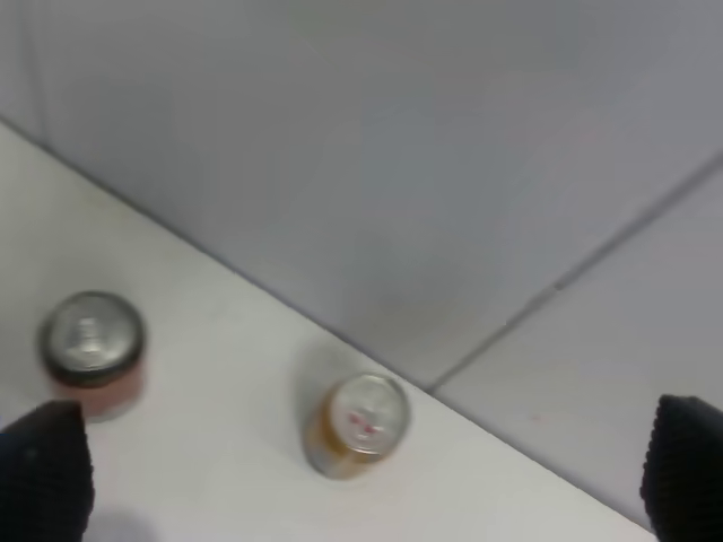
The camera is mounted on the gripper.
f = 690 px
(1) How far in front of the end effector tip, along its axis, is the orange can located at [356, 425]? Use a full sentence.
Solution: The gripper's remaining advance to be level with the orange can located at [356, 425] is 28.7 cm.
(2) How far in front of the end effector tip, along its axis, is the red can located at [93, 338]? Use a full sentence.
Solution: The gripper's remaining advance to be level with the red can located at [93, 338] is 29.5 cm.
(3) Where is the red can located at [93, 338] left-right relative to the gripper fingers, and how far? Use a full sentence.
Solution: To line the gripper up with the red can located at [93, 338], it needs to move 16.5 cm left.
